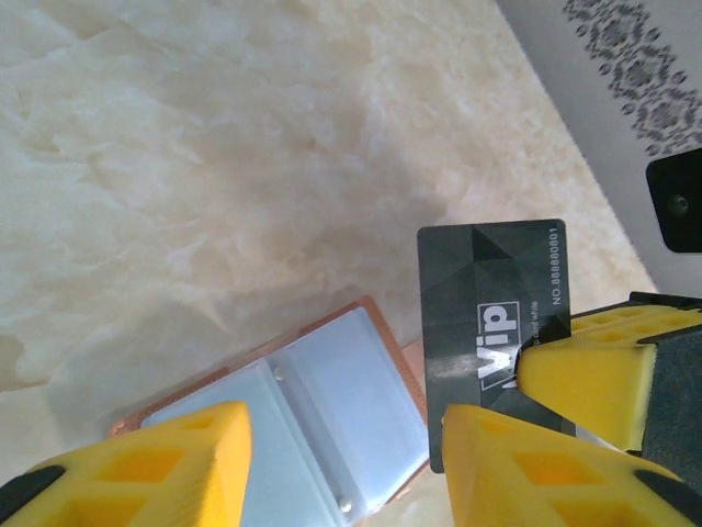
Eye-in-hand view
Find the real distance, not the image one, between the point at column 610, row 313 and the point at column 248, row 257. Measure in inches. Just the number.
7

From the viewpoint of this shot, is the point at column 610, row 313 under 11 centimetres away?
nope

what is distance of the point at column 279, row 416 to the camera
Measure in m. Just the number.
0.21

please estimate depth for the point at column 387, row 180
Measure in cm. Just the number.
32

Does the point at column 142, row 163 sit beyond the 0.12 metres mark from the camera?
yep

